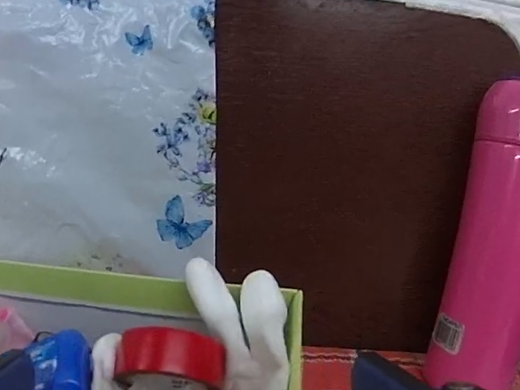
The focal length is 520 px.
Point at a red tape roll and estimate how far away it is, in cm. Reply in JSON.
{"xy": [172, 359], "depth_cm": 18.2}
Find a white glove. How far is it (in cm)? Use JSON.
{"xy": [262, 313], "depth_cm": 21.3}
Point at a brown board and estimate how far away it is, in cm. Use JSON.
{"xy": [356, 161], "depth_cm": 32.4}
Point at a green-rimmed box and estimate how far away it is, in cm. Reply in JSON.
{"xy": [117, 283], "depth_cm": 25.7}
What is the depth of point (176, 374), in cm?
17.9
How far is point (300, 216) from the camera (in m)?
0.34
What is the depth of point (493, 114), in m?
0.26
